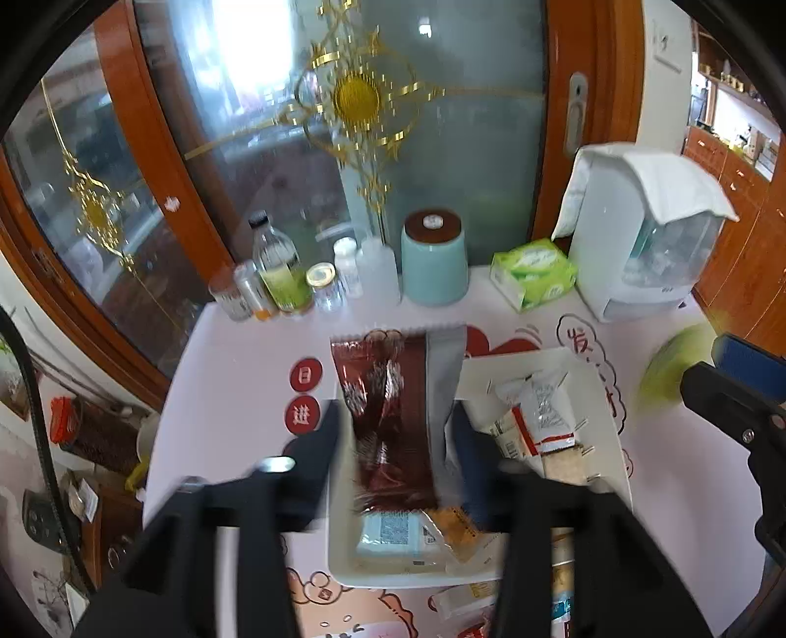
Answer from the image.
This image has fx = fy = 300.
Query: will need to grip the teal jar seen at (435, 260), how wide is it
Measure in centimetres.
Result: Maybe 10.1 cm.
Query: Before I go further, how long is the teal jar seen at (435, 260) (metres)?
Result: That's around 0.160 m.
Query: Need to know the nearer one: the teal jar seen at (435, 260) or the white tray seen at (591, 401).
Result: That's the white tray.
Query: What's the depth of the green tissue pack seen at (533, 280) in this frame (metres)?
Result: I'd estimate 0.434 m.
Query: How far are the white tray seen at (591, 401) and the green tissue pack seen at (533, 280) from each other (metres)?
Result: That's roughly 0.211 m.
